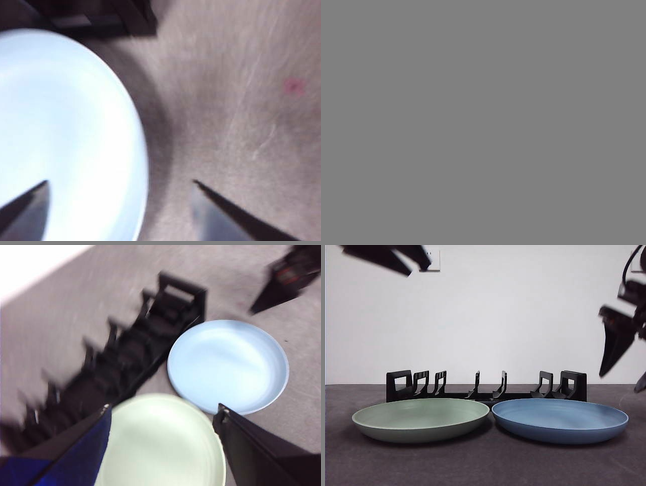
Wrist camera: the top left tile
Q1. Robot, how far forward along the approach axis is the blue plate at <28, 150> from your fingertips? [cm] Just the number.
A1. 10.6

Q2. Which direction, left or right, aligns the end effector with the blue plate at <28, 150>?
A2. left

